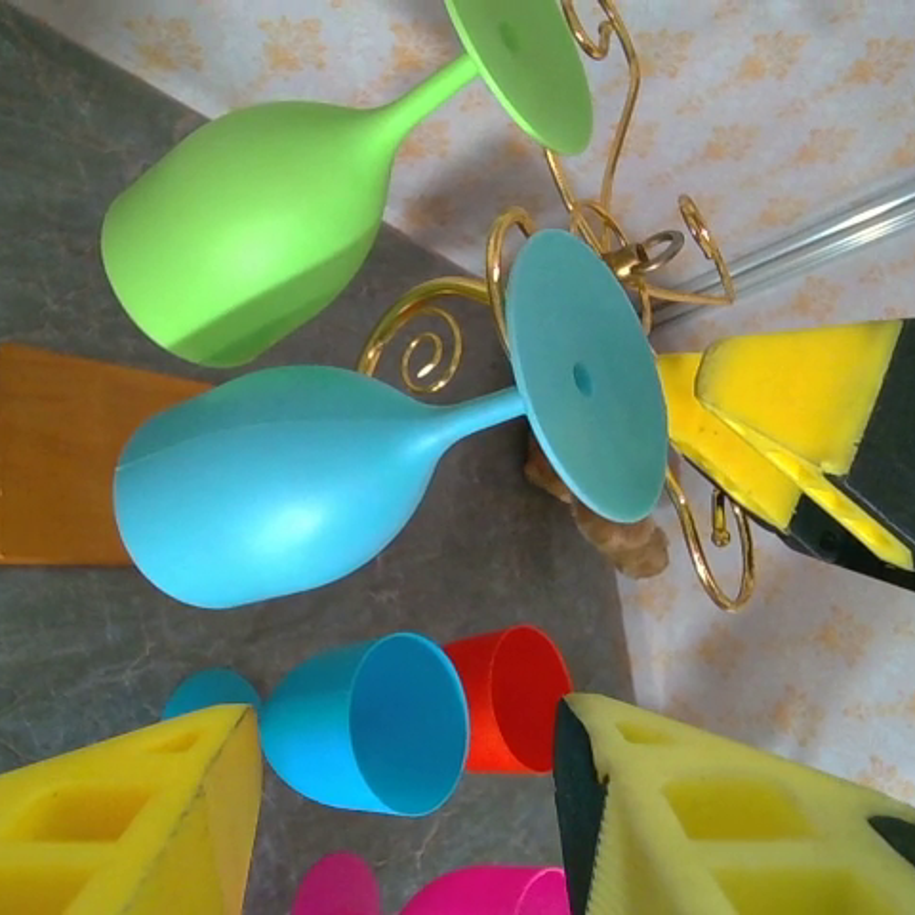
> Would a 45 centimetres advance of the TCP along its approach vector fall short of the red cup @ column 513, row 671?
No.
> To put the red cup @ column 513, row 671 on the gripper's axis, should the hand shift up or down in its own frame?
Shift down.
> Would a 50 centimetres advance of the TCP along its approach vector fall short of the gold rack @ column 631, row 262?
No.
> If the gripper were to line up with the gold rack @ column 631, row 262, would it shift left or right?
Right for the gold rack @ column 631, row 262.
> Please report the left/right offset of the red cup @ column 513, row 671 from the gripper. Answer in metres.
Approximately 0.063 metres right.
